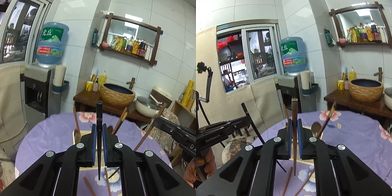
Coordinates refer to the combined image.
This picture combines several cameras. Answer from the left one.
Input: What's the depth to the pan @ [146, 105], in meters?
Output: 0.809 meters
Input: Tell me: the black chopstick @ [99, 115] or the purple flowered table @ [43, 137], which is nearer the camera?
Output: The black chopstick
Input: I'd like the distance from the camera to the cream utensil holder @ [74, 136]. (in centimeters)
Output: 27.0 centimeters
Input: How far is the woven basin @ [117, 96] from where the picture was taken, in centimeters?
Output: 86.5 centimeters
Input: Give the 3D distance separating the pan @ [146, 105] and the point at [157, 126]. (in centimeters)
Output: 74.7 centimeters
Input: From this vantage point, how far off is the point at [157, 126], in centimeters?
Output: 14.1 centimeters
